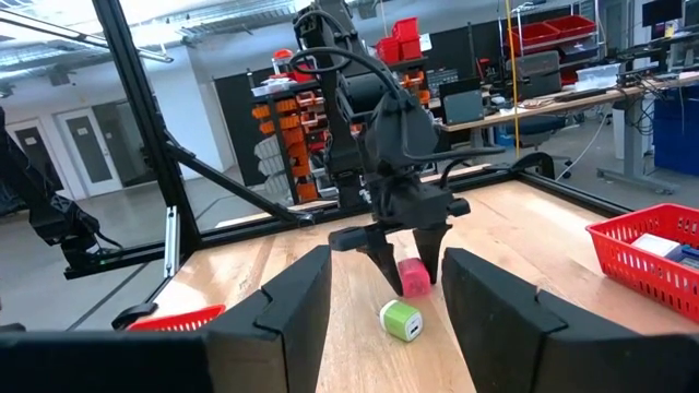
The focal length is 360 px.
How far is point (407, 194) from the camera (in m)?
0.392
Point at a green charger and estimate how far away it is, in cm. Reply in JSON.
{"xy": [399, 320], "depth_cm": 35.6}
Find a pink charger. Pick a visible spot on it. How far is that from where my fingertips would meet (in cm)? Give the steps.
Where the fingertips would meet: at (385, 260), depth ≈ 10.9 cm
Pink charger: at (413, 276), depth ≈ 42.7 cm
Forward = object depth − fingertip depth = 42.7 − 10.9 = 31.8 cm
Right of the fingertips ≈ 6.4 cm
Down from the fingertips ≈ 7.4 cm
Straight-line distance = √(forward² + right² + down²) = √(31.8² + 6.4² + 7.4²) = 33.3 cm
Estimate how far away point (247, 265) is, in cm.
61.1
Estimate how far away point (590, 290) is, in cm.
37.3
